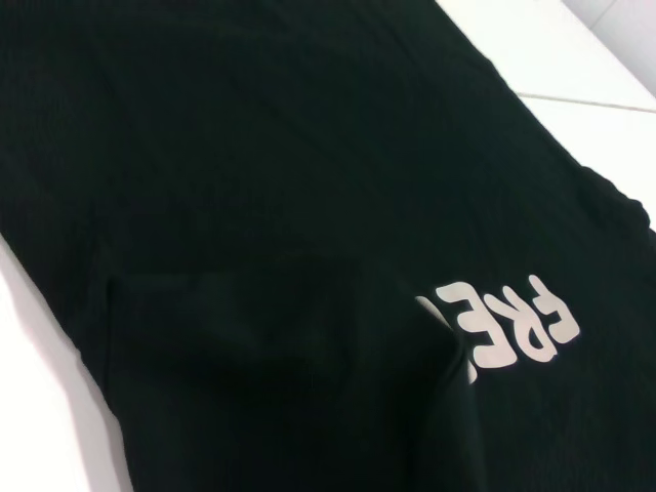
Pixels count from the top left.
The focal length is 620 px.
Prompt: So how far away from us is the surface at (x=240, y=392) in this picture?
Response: 237 millimeters.

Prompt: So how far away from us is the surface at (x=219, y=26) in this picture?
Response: 408 millimeters.

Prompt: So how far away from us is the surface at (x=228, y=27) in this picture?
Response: 412 millimeters.

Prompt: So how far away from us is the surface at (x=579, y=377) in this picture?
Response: 358 millimeters.

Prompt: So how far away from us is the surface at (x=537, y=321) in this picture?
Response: 372 millimeters.

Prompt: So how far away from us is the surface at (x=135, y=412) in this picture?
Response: 216 millimeters.

